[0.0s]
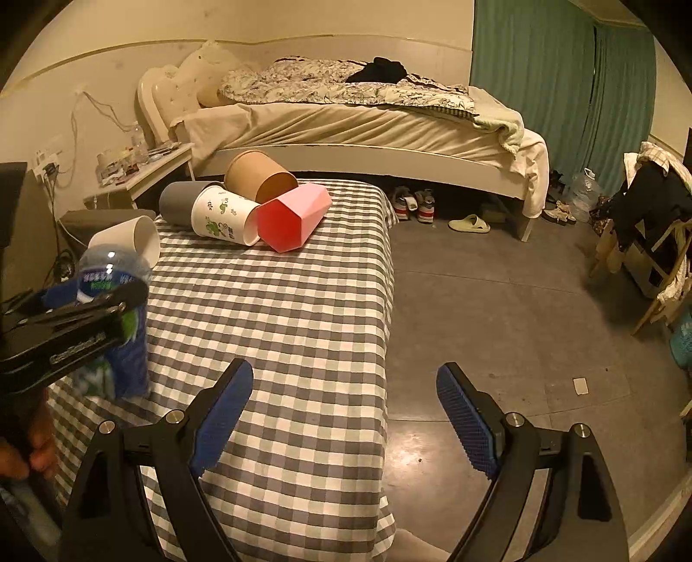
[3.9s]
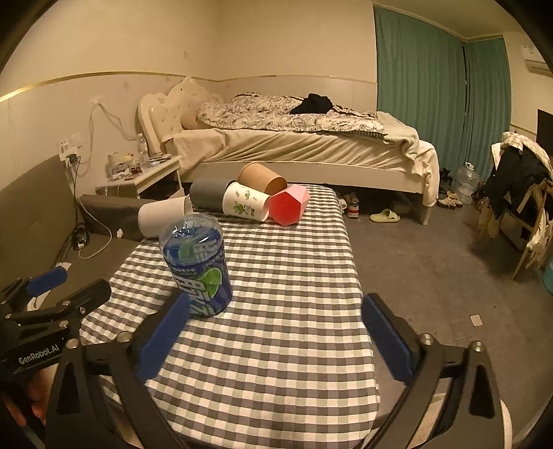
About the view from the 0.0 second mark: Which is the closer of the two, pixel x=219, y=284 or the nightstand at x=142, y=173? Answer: I'd say pixel x=219, y=284.
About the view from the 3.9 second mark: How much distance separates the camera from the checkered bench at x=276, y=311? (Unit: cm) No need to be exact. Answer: The camera is 25 centimeters from the checkered bench at x=276, y=311.
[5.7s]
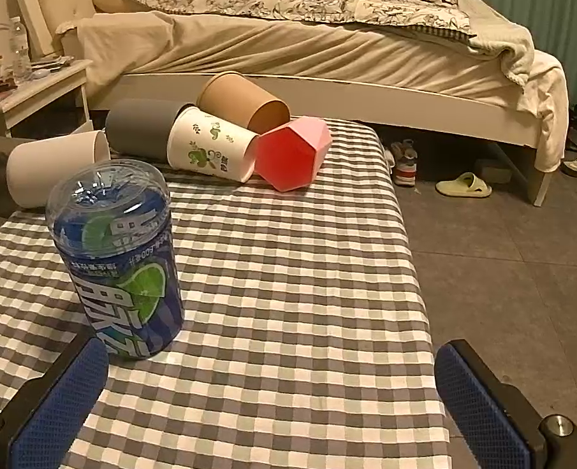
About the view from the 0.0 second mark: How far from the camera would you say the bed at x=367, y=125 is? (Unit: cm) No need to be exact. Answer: It's roughly 99 centimeters from the lens.
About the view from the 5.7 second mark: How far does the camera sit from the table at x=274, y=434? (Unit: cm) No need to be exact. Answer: About 20 centimeters from the camera.
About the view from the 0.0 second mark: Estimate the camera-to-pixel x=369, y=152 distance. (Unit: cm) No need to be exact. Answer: That's 105 centimeters.
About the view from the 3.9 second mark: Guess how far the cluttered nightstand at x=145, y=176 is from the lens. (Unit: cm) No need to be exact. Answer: Its depth is about 94 centimeters.
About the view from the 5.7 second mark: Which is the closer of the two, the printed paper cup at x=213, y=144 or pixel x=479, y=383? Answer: Going with pixel x=479, y=383.
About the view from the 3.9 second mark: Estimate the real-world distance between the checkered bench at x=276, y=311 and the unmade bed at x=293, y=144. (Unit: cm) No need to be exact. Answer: roughly 116 centimeters
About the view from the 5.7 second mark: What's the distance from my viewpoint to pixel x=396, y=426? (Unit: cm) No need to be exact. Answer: The camera is 20 centimeters from pixel x=396, y=426.
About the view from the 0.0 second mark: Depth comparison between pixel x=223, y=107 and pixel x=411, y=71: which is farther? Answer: My answer is pixel x=411, y=71.
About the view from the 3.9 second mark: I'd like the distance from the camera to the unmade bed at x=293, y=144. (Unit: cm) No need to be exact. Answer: Estimated at 122 centimeters.
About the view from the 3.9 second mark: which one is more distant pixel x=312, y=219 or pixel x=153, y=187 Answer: Pixel x=153, y=187 is more distant.
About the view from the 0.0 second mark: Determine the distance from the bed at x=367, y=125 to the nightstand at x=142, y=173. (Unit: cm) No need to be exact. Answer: Approximately 96 centimeters.
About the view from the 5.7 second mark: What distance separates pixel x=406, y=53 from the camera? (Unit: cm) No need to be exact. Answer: Depth: 116 centimeters.
